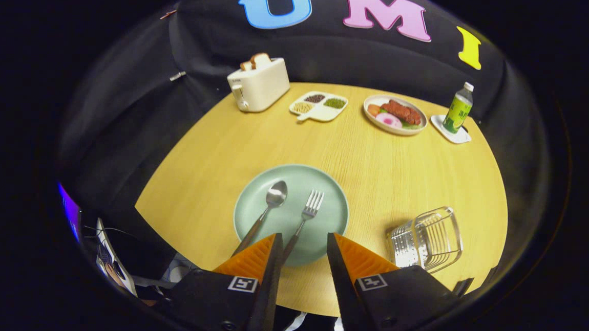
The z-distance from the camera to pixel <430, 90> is 44.8 cm.
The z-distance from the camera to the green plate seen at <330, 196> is 29.6 cm.
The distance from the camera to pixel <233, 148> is 45.3 cm.
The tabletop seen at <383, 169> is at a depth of 32.1 cm.
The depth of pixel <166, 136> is 74.1 cm.
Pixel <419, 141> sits 34.7 cm from the camera.
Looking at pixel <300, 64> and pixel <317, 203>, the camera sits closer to pixel <317, 203>.
